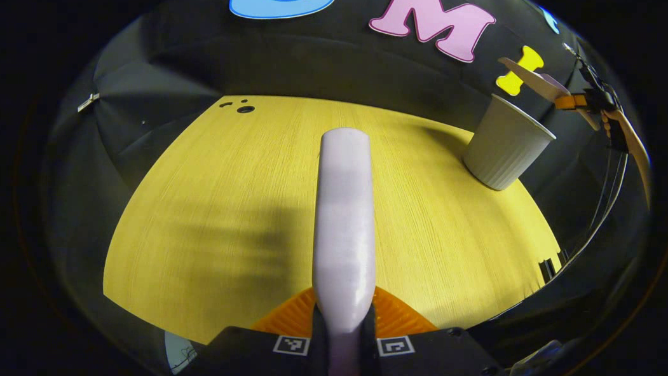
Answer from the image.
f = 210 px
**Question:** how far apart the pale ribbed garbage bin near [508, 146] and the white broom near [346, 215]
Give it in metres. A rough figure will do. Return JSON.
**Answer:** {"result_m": 0.46}

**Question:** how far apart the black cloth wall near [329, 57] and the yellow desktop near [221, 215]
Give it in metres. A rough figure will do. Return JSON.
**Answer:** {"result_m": 0.51}

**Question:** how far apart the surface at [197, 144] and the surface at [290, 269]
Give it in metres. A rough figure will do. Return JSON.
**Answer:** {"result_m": 0.37}

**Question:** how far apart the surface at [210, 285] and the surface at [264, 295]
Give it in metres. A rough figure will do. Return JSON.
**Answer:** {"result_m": 0.07}

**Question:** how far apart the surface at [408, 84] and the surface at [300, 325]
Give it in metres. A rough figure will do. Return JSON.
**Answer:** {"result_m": 0.67}

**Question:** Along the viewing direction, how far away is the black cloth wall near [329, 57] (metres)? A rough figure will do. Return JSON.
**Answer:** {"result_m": 0.45}

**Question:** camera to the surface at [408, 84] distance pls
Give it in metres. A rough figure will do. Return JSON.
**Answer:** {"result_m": 0.52}

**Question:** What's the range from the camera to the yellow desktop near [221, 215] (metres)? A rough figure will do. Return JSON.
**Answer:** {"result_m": 0.27}

